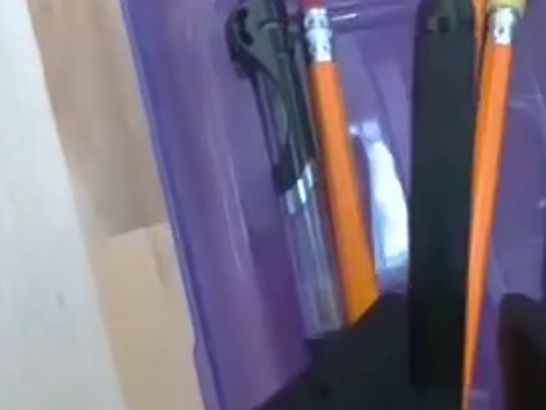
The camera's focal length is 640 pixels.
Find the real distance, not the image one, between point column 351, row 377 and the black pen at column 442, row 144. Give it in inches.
1.9 in

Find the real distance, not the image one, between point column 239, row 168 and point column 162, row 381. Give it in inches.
2.2 in

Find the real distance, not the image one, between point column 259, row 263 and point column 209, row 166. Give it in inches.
1.1 in

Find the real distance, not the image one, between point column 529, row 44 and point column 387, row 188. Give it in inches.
2.2 in

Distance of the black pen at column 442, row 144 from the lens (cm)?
10.6 cm

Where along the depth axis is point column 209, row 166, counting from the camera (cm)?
16.6 cm

